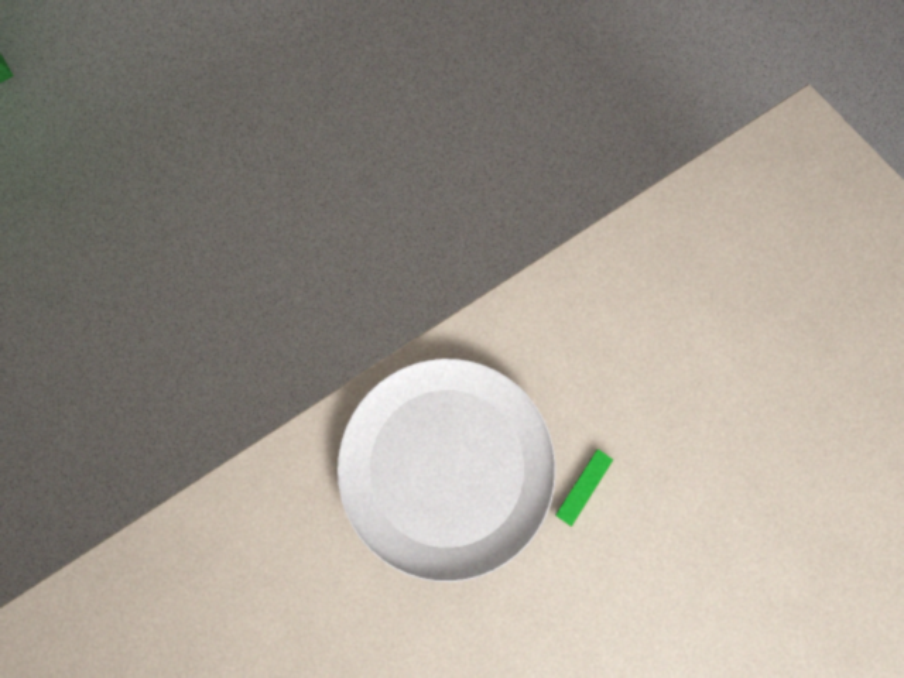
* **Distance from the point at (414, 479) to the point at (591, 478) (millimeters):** 145
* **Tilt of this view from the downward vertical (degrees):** 15
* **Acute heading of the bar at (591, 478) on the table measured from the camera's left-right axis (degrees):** 55
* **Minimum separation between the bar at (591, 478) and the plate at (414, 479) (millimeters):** 14
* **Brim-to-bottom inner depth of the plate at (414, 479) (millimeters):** 13
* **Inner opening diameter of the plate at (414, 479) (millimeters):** 173
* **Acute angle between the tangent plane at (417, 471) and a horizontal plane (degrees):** 0
